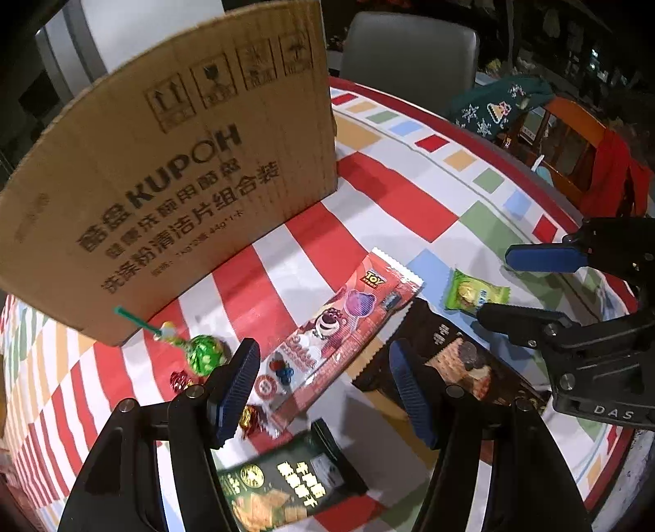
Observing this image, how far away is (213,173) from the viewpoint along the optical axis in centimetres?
11.4

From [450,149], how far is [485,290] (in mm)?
168

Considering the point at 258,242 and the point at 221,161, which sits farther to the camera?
the point at 258,242

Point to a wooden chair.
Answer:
[573,135]

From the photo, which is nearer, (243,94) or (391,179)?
(243,94)

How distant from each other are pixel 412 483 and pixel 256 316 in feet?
0.46

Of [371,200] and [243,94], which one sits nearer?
[243,94]

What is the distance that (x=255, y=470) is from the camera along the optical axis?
103mm

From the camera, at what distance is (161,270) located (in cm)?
13.6

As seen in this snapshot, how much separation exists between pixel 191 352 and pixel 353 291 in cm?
10.0

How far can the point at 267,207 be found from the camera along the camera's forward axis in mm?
160

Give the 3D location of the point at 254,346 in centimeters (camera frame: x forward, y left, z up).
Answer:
(10.9, 3.2, -3.1)

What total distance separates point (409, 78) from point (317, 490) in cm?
75.2

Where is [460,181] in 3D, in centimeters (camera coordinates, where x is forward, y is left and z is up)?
(19.2, -12.4, 8.8)

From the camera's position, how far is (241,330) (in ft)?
0.50

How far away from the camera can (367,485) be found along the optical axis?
0.337ft

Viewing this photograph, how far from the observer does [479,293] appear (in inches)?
5.17

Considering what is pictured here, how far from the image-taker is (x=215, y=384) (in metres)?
0.08
